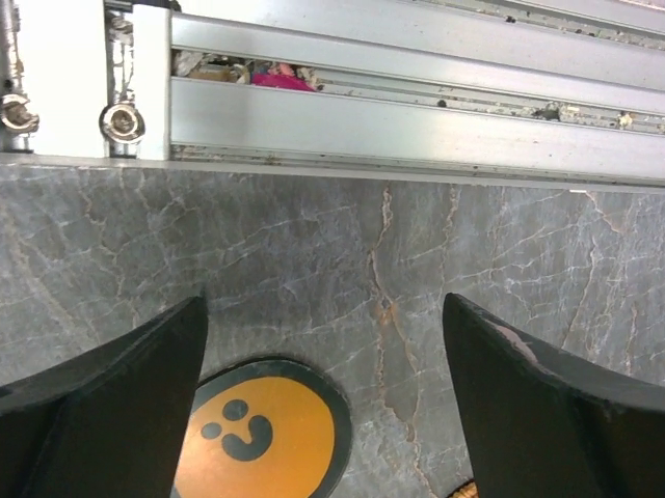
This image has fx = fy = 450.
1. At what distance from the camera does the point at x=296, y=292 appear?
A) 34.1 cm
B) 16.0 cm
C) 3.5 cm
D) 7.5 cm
B
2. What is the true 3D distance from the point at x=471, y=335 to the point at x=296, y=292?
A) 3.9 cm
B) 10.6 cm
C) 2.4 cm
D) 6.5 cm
D
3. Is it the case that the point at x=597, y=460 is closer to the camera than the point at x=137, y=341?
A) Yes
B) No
A
